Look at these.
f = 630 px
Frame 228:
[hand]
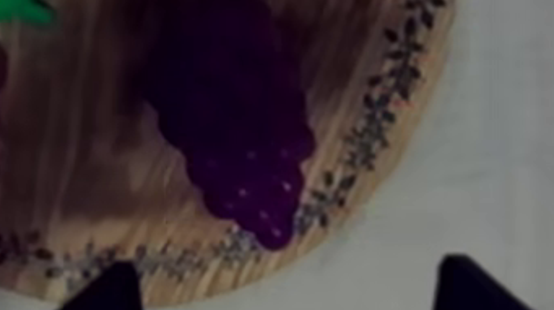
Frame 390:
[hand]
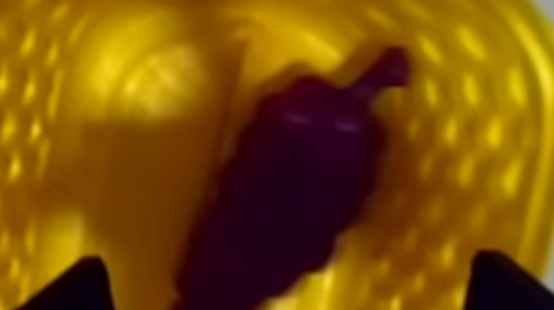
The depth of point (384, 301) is 240 mm.
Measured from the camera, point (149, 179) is 250 mm away.
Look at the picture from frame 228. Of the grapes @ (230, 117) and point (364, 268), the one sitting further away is point (364, 268).
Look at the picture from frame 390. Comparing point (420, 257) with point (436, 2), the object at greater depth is point (420, 257).
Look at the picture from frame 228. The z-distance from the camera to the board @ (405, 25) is 281 mm.
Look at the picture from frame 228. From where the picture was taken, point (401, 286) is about 331 mm away.
